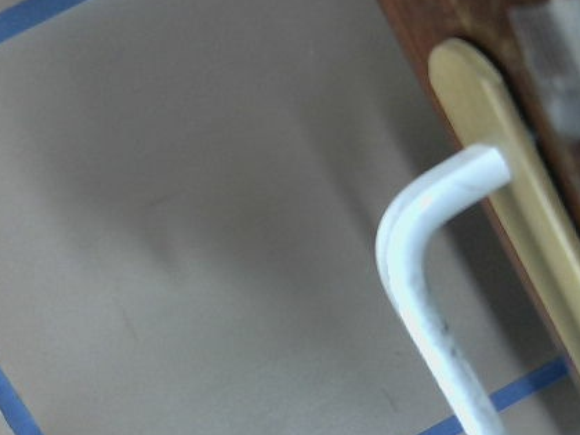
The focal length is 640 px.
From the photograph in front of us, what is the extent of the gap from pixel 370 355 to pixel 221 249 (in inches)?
3.23

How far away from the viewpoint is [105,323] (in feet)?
0.887

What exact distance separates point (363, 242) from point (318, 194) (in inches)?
1.15

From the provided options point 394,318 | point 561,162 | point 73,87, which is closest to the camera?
point 561,162

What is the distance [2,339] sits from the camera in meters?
0.267

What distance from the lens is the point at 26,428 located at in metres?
0.272

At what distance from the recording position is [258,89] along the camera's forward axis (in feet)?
0.869

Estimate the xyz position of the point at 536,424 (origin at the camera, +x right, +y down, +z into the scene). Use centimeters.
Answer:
(11.6, 9.8, 29.8)

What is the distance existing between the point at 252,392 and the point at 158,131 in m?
0.119

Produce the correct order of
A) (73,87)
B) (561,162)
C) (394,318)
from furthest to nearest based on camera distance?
(394,318) → (73,87) → (561,162)

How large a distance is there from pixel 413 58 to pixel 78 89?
143 millimetres

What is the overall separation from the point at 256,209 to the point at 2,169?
10.2 cm

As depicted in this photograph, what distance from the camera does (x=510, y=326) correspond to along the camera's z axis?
0.290 m

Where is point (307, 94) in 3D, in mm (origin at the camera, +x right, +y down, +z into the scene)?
(7, -51, 267)

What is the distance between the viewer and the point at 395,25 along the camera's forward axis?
7.06 inches

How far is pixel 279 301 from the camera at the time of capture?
0.909 feet

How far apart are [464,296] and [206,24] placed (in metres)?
0.161

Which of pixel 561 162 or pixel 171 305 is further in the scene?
pixel 171 305

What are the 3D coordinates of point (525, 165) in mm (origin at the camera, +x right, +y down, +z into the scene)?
(49, -11, 133)

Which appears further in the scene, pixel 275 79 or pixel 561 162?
pixel 275 79

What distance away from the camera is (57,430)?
27.4cm

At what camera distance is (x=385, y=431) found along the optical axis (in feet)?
0.952
